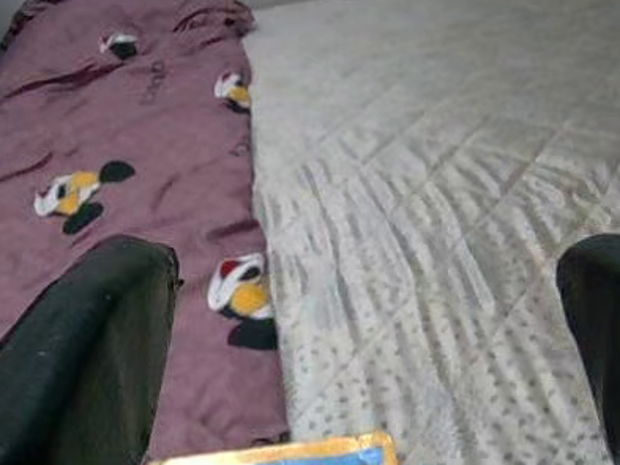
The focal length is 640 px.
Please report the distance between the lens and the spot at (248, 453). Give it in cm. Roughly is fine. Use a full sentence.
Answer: The picture puts the spot at (248, 453) at a depth of 48 centimetres.
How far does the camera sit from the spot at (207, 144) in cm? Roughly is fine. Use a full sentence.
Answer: Along the camera's viewing axis, the spot at (207, 144) is 90 centimetres out.
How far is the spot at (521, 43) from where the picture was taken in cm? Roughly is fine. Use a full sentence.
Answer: The range from the camera to the spot at (521, 43) is 110 centimetres.
